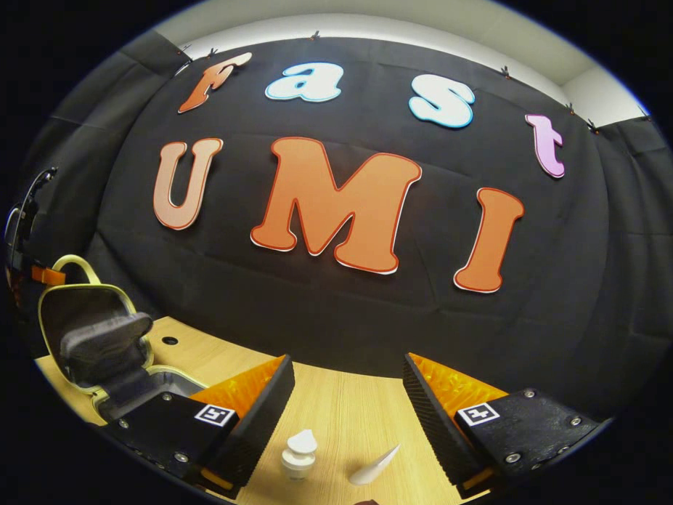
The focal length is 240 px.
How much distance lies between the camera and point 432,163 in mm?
486

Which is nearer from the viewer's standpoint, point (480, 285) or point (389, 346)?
point (480, 285)

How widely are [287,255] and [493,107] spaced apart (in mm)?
776

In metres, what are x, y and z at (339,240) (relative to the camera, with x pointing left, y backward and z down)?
(-0.006, -0.519, -0.029)

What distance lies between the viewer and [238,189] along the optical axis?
52.8cm

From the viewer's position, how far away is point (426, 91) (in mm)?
470

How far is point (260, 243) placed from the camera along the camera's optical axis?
0.539 m

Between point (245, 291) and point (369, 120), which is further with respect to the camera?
point (245, 291)

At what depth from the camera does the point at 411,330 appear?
55.1cm

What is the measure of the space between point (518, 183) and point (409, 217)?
0.360 meters

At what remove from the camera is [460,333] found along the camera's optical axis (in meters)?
0.537

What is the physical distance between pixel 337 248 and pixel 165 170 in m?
0.609

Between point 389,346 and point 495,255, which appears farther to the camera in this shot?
point 389,346

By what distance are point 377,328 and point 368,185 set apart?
39.1 centimetres

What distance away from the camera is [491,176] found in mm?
476

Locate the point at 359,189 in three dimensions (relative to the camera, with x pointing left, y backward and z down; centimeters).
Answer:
(-5.0, -49.8, -15.8)

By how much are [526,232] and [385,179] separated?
42.7cm

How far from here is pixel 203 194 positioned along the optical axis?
537 millimetres

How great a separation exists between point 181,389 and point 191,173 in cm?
61.7

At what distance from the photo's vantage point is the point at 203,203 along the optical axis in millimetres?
539

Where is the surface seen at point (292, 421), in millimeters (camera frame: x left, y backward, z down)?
(102, -374, 415)
